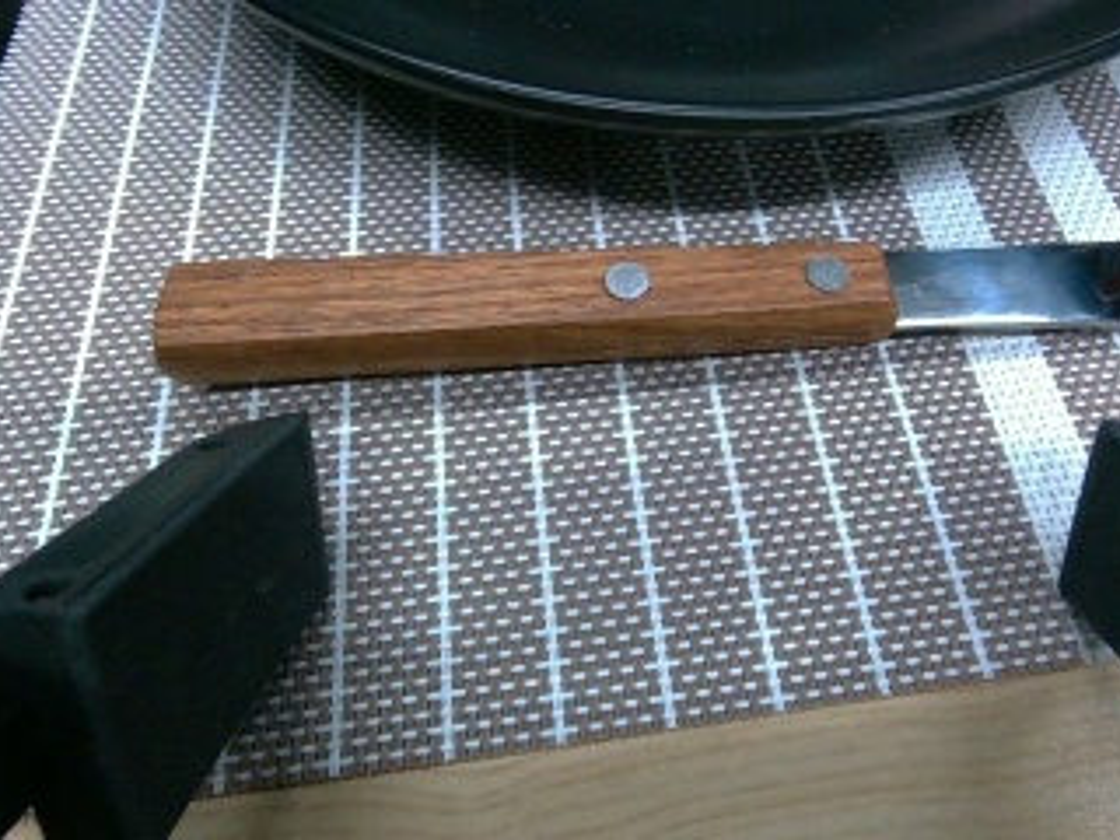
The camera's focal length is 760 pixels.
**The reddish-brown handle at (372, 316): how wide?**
about 0.6 inches

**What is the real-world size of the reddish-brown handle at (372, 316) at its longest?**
about 3.8 inches

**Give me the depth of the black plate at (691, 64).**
about 4.5 inches

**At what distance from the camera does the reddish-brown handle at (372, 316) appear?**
about 3.9 inches

